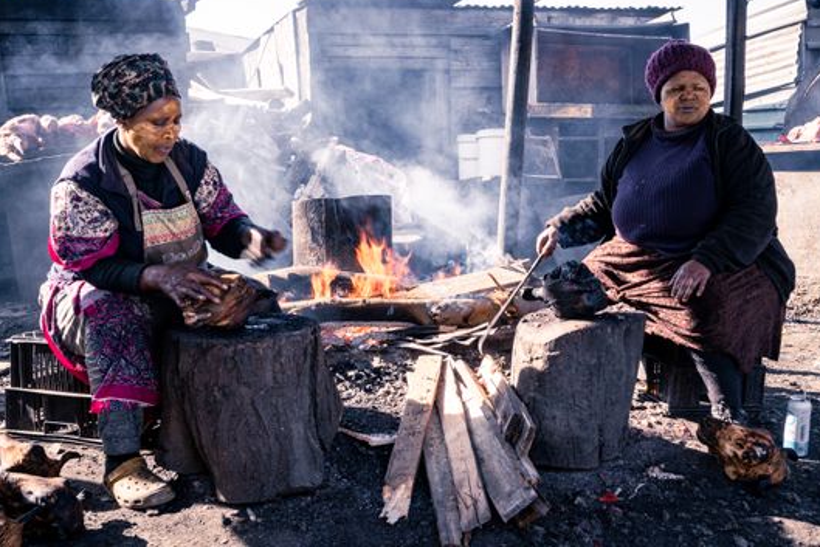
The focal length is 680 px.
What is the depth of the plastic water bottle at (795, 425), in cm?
356.1
